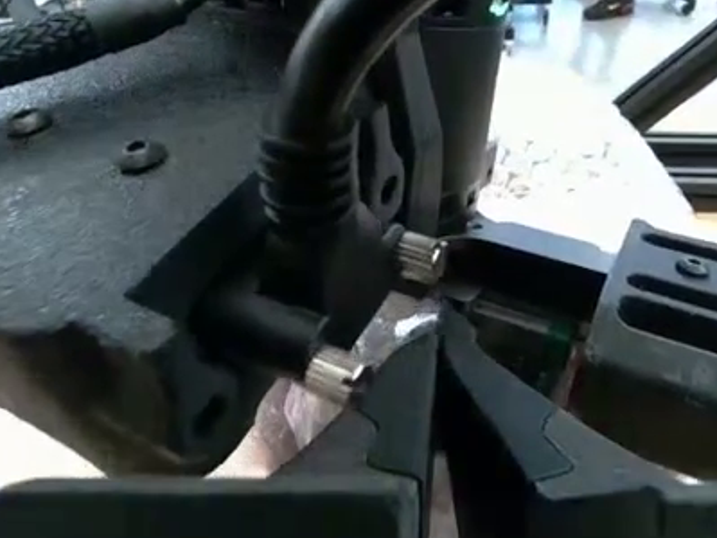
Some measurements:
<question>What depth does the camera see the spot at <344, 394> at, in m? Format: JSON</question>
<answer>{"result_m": 0.080}</answer>
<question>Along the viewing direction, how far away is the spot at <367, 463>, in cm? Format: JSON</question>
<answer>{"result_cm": 6.1}</answer>
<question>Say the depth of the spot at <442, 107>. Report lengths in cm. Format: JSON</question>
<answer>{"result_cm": 11.4}</answer>
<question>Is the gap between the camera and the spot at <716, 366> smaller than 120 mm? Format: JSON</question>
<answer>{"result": true}</answer>
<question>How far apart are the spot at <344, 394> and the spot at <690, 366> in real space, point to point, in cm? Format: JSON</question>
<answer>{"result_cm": 4.9}</answer>
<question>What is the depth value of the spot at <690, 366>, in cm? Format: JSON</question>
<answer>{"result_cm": 8.0}</answer>
